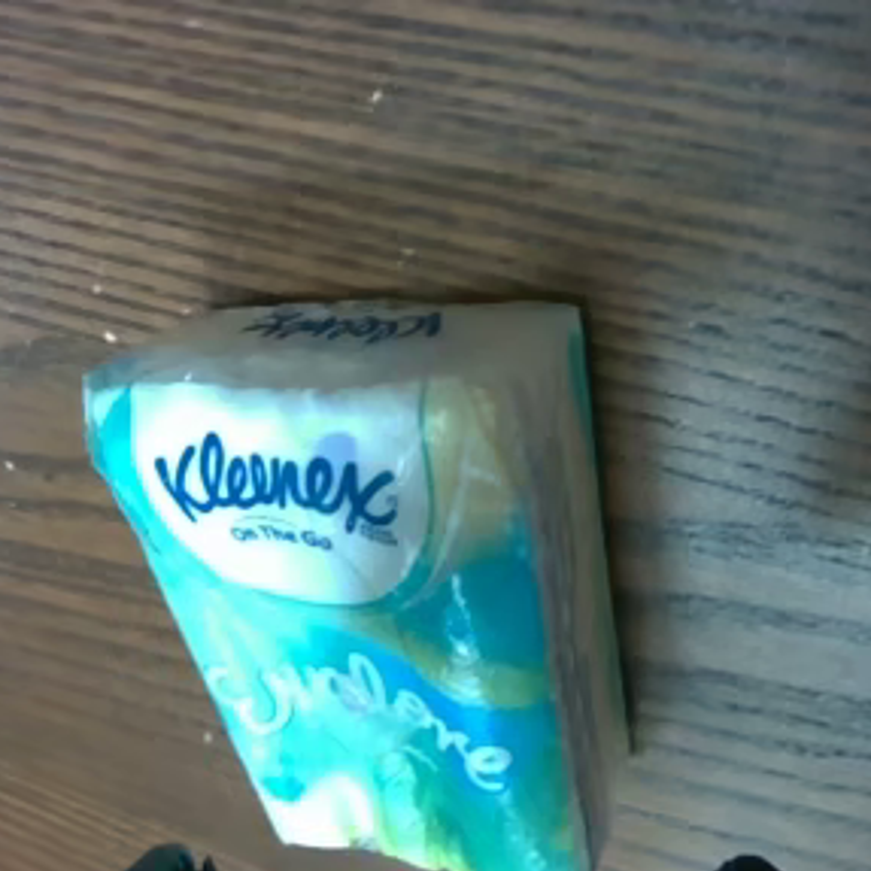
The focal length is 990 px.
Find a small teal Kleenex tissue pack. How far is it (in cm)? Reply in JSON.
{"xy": [374, 608], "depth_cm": 10.5}
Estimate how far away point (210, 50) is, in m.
0.11
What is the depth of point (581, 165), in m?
0.10
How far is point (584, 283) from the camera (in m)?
0.11
